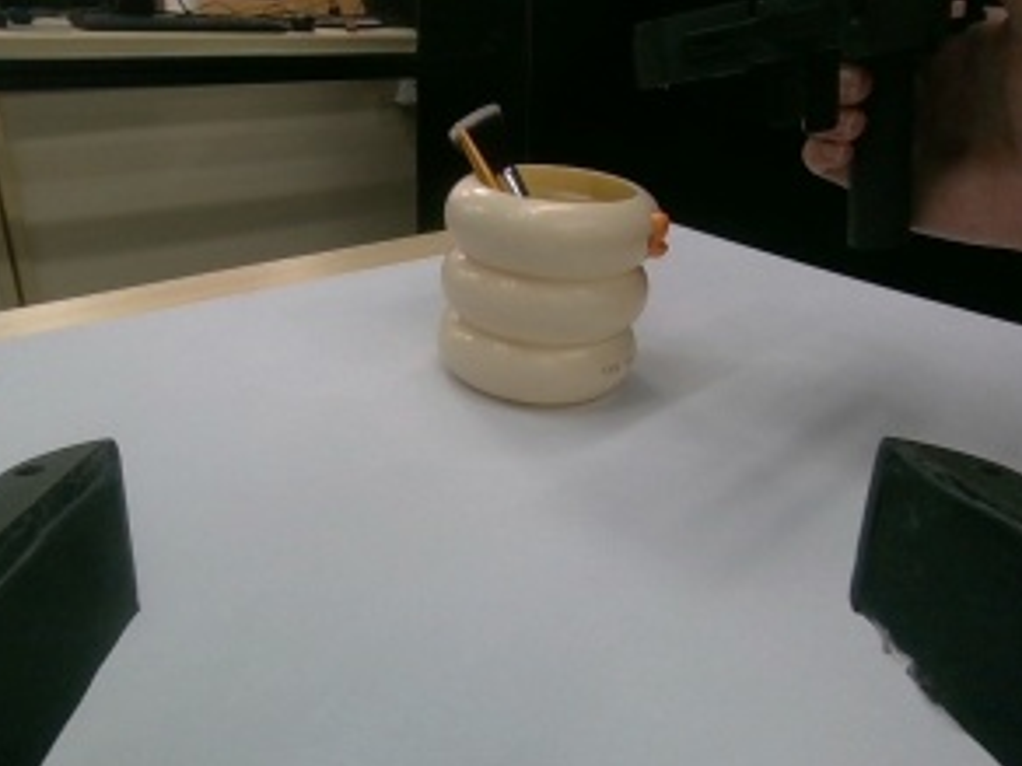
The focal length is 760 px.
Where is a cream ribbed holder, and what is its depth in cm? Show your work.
Location: (544, 264)
Opposite edges: (442, 279), (644, 290)
Span in the image = sqrt((644 - 442)**2 + (290 - 279)**2) = 202 px
Actual span ~ 9.5 cm
Distance = focal length * actual span / span in the image = 760 * 9.5 / 202 = 35.7 cm
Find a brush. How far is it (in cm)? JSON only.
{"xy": [477, 131], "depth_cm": 38.4}
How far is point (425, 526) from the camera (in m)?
0.288
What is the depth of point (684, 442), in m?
0.351
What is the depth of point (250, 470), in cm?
31.5
